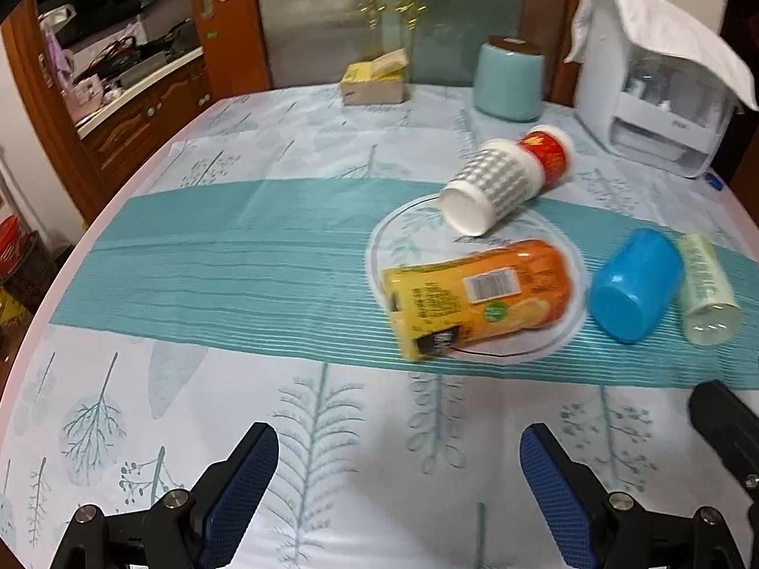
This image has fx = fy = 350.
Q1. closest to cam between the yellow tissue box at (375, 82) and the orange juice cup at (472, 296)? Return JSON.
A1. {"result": "orange juice cup"}

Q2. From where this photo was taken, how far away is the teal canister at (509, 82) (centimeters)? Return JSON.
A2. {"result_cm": 41.5}

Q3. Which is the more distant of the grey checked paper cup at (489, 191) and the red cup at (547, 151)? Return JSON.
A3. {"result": "red cup"}

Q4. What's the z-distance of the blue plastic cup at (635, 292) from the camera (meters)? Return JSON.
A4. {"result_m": 0.218}

